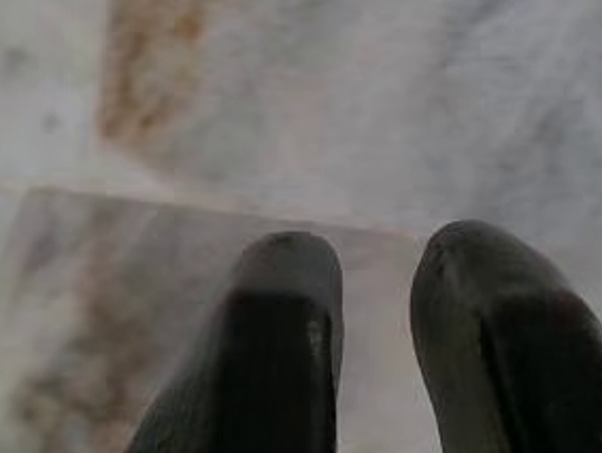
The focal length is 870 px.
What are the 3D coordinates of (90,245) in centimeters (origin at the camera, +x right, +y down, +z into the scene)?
(-17.1, 1.6, 71.0)

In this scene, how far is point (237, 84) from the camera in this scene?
2.246 feet

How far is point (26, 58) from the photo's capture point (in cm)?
73.0

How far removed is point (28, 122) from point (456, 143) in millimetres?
355

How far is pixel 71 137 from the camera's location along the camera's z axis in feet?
2.345

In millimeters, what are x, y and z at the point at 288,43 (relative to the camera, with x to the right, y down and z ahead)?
(-10, -143, 677)

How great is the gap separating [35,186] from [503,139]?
0.382 metres

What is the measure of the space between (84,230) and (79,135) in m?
0.079

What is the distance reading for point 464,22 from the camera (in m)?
0.649

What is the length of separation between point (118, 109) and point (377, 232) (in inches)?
9.22

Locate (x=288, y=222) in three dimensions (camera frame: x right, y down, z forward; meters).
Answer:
(-0.009, -0.003, 0.675)

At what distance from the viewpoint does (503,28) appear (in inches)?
25.32

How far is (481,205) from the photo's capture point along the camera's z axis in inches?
25.44

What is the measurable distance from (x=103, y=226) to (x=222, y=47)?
0.571 feet

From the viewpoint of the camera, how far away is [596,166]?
63.0 cm

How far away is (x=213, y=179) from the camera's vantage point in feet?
2.256

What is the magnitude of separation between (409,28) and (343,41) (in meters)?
0.052

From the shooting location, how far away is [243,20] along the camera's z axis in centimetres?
68.4
